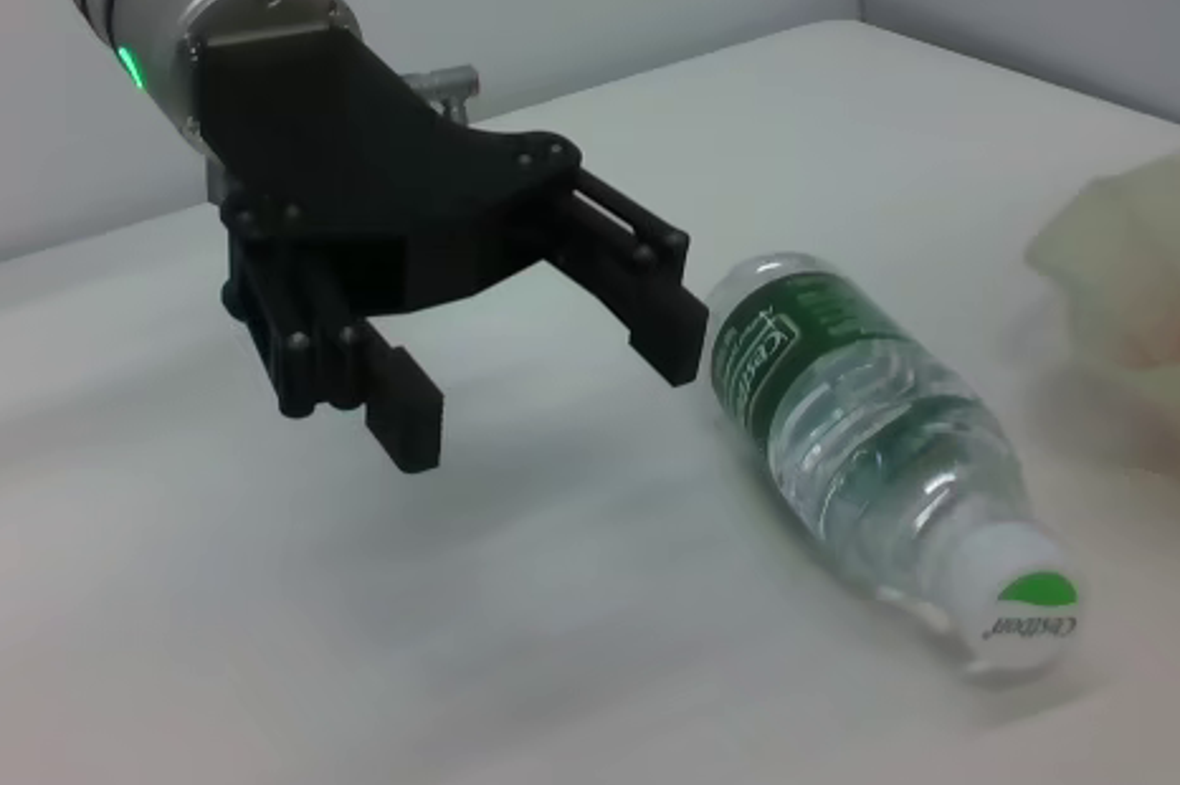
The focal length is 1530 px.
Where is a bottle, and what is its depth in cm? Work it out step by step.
Pixel: (867, 439)
Edge pixels: (803, 525), (985, 405)
Apparent span = sqrt((985 - 803)^2 + (525 - 405)^2) = 218 px
True span ≈ 6.0 cm
Distance = focal length * true span / apparent span = 1530 * 6.0 / 218 = 42.1 cm
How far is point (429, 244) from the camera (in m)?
0.342
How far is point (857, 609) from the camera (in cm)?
42.7
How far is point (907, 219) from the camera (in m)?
0.663
